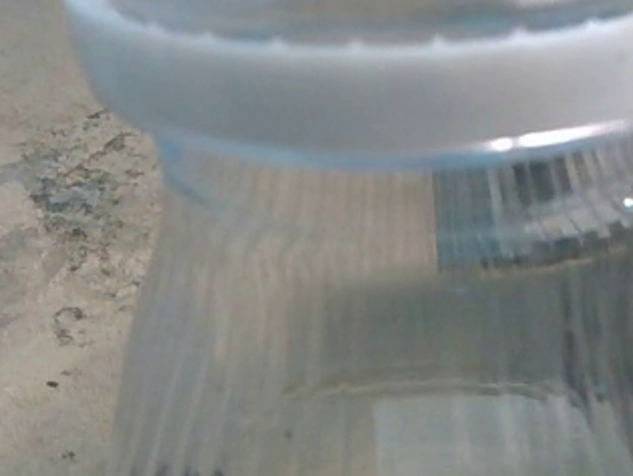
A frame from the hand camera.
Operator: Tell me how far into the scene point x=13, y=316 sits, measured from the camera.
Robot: 310mm
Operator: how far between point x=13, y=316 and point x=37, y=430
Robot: 60mm
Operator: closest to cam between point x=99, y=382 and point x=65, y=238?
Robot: point x=99, y=382
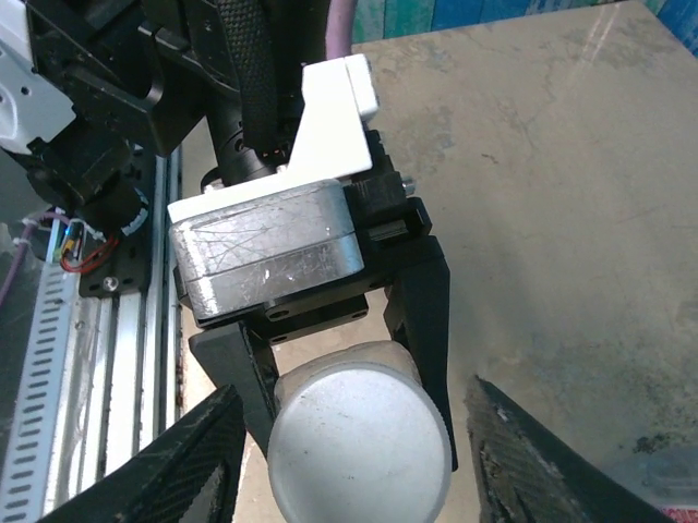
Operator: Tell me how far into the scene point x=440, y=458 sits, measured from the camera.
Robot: 87mm
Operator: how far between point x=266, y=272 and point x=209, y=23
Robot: 104mm
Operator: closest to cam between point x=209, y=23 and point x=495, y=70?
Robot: point x=209, y=23
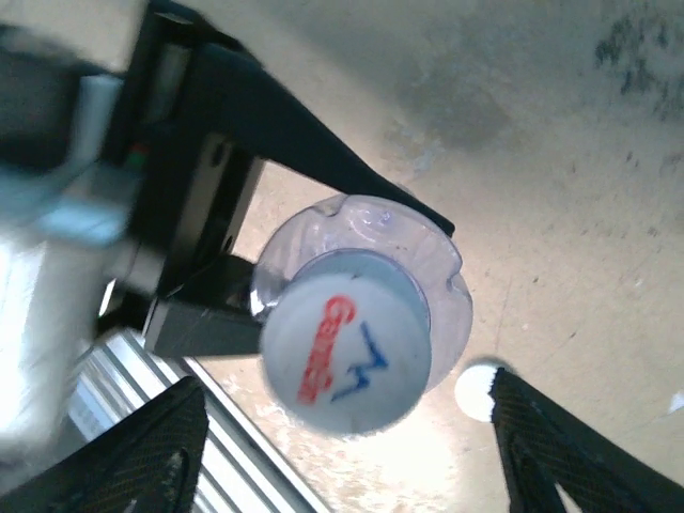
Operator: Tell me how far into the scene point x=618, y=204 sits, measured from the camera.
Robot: 272mm
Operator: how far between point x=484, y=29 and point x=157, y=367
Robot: 398mm
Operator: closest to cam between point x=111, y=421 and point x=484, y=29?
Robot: point x=484, y=29
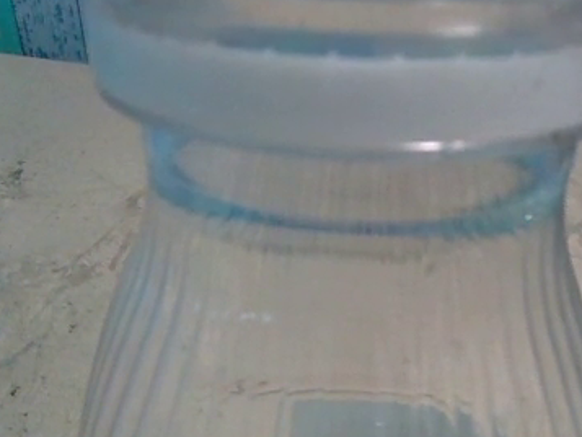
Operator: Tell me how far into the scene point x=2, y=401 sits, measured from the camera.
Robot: 265mm
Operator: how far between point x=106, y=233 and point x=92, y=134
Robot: 157mm
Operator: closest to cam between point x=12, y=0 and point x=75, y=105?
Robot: point x=75, y=105
